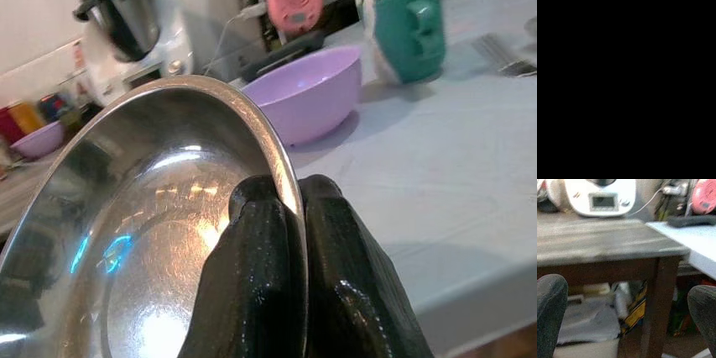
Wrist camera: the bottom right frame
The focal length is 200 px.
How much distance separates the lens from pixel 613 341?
88.4cm

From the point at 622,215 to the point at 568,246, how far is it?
38.6 cm

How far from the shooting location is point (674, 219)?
2.384 feet

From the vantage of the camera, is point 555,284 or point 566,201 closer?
point 555,284

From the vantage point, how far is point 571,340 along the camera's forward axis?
0.820 metres

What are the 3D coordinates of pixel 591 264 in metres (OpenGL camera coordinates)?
(-0.083, 0.009, -0.463)

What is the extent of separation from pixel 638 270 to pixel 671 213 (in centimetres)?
56.7

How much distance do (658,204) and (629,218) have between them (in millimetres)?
330

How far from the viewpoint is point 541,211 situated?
90.3 cm

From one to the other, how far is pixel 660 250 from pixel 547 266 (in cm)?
26.8

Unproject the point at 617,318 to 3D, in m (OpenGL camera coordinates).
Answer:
(-0.046, -0.262, -1.031)

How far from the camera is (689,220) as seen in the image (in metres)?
0.739

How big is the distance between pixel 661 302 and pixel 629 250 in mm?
209

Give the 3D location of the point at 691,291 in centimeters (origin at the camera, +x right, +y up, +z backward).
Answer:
(3.4, -1.2, -10.6)

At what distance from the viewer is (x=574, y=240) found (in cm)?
53.5

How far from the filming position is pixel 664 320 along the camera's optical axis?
2.077 feet

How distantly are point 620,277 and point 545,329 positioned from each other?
442 millimetres

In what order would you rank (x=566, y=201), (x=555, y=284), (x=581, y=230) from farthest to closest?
(x=566, y=201) > (x=581, y=230) > (x=555, y=284)

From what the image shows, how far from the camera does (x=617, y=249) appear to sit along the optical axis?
0.483 metres

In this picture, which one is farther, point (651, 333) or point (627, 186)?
point (627, 186)

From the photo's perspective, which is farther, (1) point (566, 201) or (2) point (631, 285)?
(2) point (631, 285)

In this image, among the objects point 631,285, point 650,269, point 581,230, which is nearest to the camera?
point 650,269

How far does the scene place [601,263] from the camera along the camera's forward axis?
46.9cm
